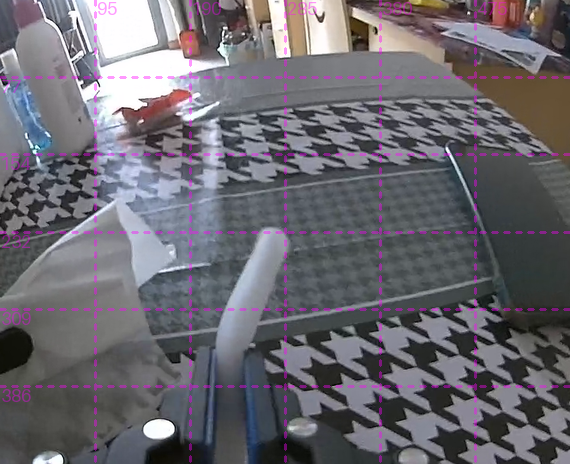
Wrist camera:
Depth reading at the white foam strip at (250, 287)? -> roughly 12.7 cm
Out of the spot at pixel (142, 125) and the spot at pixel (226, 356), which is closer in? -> the spot at pixel (226, 356)
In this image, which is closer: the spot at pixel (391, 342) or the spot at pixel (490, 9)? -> the spot at pixel (391, 342)
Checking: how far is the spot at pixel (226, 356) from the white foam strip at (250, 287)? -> roughly 2.7 cm
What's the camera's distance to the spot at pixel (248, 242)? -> roughly 19.9 cm
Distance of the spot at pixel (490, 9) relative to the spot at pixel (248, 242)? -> roughly 101.2 cm
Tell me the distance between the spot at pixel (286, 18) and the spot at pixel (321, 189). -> roughly 159.8 cm
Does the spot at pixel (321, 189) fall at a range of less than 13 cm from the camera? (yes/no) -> no
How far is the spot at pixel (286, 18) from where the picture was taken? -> roughly 150.0 cm
